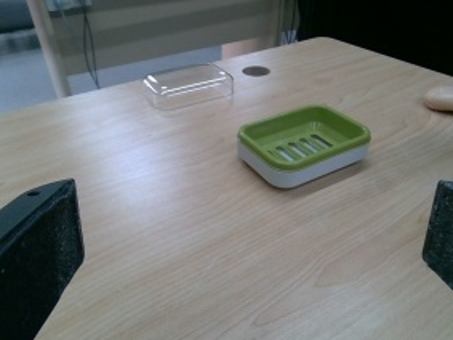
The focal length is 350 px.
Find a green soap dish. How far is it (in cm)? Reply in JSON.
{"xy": [306, 141], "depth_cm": 39.3}
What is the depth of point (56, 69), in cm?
130.1
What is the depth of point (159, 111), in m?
0.51
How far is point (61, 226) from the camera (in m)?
0.08
